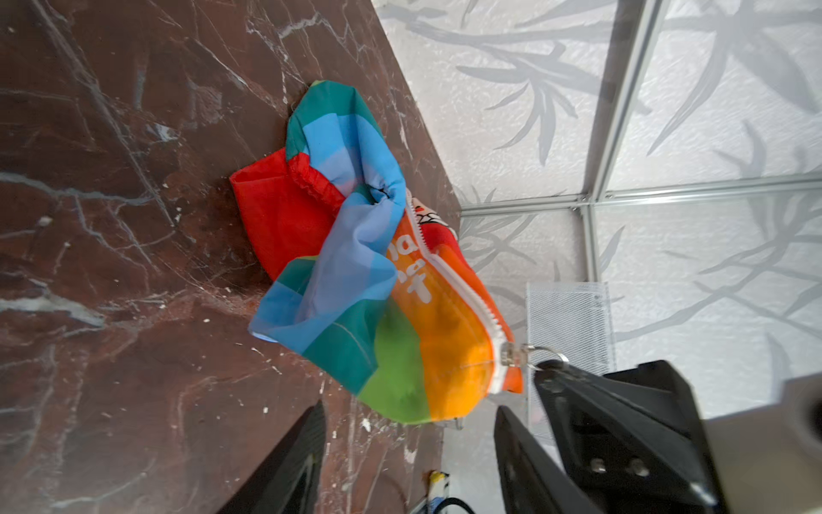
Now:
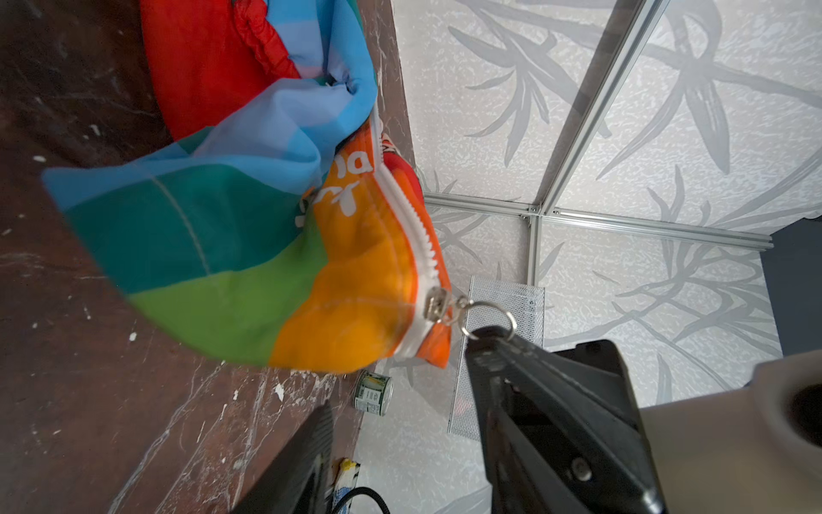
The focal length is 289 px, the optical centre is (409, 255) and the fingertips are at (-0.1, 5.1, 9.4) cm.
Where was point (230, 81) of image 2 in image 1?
[294, 217]
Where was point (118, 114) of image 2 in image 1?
[237, 273]
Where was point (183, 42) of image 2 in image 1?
[263, 212]
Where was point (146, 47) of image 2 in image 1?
[245, 226]
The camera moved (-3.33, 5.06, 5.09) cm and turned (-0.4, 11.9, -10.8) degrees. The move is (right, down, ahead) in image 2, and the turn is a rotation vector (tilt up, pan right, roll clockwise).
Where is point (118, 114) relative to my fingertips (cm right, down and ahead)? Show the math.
Same point in image 1: (237, 273)
Lens distortion: small, but non-square pixels can throw off triangulation
Estimated depth ≈ 15.1 cm
Right of the camera ≈ -15.2 cm
Down from the camera ≈ -6.9 cm
From the fingertips = (right, down, depth) - fingertips = (-15.2, -6.9, 15.1) - (-0.1, 5.1, 9.4) = (-15.1, -12.0, 5.7) cm
If I closed now, would that point be between the fingertips? no
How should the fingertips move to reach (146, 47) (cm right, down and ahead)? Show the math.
Same point in image 1: (245, 226)
Lens distortion: small, but non-square pixels can throw off triangulation
Estimated depth ≈ 15.3 cm
Right of the camera ≈ -14.0 cm
Down from the camera ≈ -10.3 cm
From the fingertips = (right, down, depth) - fingertips = (-14.0, -10.3, 15.3) - (-0.1, 5.1, 9.4) = (-13.9, -15.4, 5.9) cm
If I closed now, would that point be between the fingertips? no
